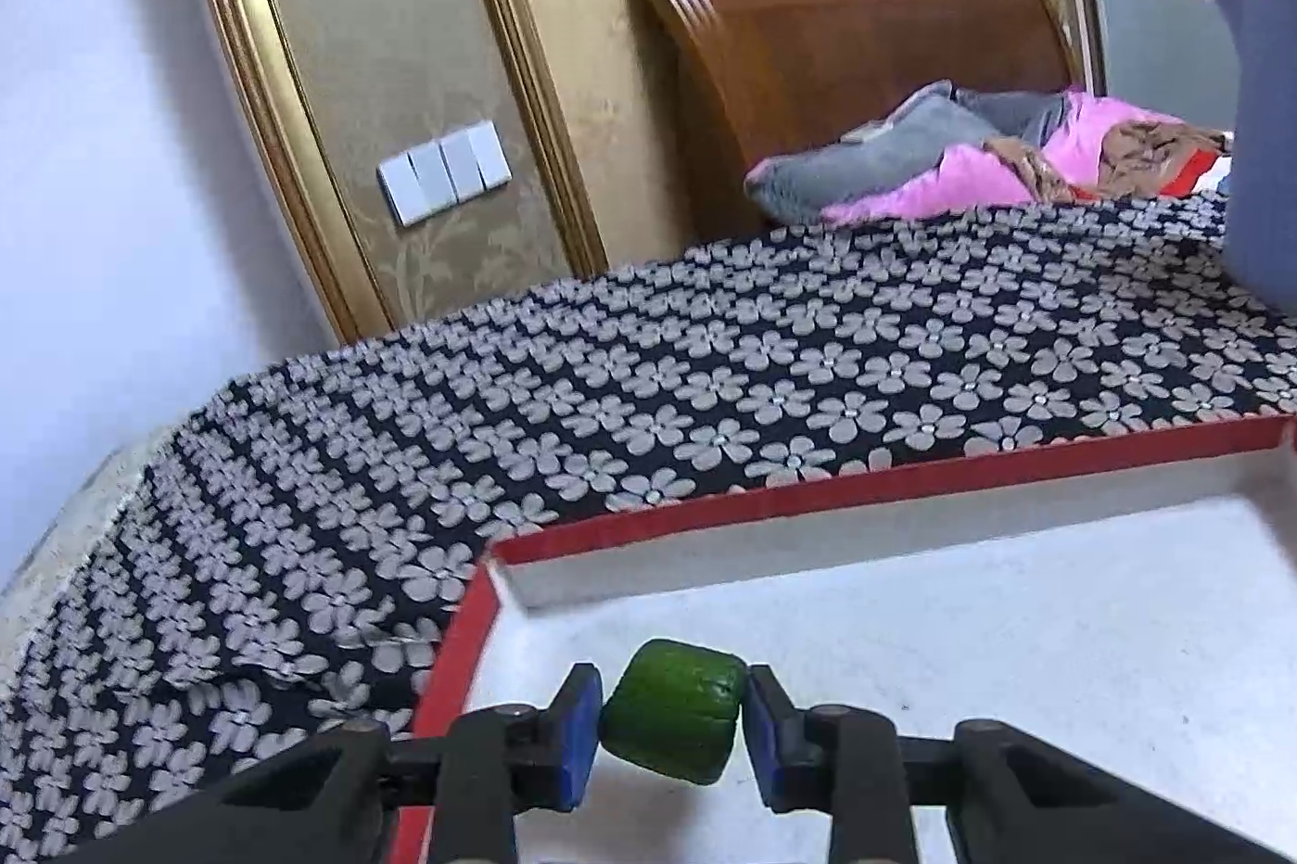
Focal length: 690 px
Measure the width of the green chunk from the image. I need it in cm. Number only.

2.6

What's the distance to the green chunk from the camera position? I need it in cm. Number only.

13.3

